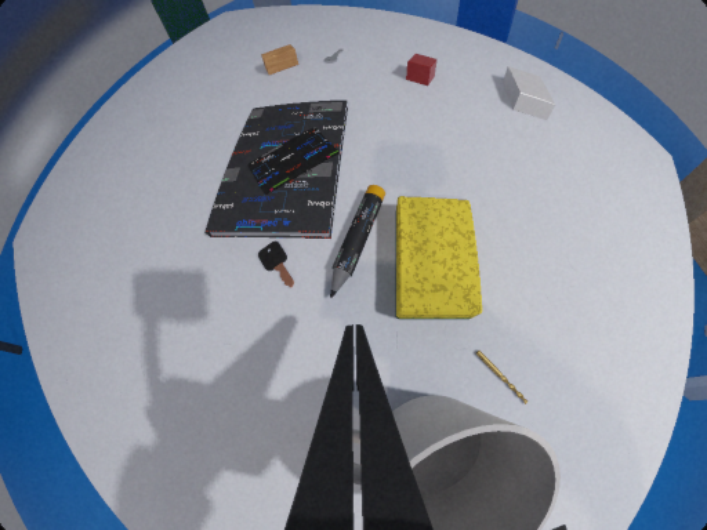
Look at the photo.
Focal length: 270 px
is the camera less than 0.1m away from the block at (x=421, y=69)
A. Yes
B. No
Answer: B. No
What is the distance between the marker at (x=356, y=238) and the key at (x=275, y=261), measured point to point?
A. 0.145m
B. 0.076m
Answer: B. 0.076m
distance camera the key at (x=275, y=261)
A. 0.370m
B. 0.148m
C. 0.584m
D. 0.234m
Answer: D. 0.234m
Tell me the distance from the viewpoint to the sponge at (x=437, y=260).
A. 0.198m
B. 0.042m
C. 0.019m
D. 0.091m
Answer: A. 0.198m
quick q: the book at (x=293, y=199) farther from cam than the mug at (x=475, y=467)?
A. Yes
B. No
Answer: A. Yes
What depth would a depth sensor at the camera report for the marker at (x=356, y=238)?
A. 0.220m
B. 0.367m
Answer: A. 0.220m
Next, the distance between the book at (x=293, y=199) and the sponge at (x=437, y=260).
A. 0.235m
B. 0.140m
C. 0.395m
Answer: B. 0.140m
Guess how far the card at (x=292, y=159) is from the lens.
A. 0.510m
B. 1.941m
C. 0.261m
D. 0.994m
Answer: C. 0.261m
